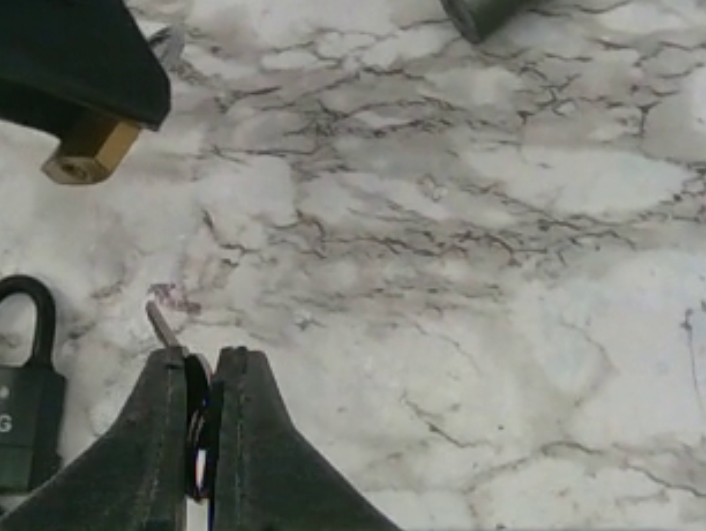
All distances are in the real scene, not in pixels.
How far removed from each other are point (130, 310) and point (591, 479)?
0.184m

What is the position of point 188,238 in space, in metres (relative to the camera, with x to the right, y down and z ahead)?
(-0.067, -0.011, 0.363)

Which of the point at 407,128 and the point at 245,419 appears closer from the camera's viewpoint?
the point at 245,419

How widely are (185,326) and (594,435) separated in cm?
15.5

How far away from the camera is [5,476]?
323 millimetres

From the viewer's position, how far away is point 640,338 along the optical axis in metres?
0.311

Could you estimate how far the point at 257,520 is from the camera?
79 millimetres

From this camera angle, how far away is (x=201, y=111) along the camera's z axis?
37.7 centimetres

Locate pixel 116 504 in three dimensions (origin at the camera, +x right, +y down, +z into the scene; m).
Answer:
(-0.022, 0.022, 0.082)

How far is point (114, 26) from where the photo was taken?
0.768 feet

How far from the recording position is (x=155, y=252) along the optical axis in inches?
14.35

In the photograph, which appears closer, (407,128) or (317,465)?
(317,465)

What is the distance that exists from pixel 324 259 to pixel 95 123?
0.396ft

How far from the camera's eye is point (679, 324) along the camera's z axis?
0.309 meters

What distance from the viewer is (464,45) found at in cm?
35.6

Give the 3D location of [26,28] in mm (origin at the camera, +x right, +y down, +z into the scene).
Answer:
(-80, -58, 213)

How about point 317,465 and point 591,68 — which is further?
point 591,68

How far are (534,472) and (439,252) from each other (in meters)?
0.083

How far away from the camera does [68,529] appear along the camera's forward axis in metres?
0.076

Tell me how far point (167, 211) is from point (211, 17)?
9.0 cm

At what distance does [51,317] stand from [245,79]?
127mm

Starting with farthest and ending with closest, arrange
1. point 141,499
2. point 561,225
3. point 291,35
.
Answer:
point 291,35
point 561,225
point 141,499

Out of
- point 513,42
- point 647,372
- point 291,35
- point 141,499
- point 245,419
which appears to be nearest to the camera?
point 141,499
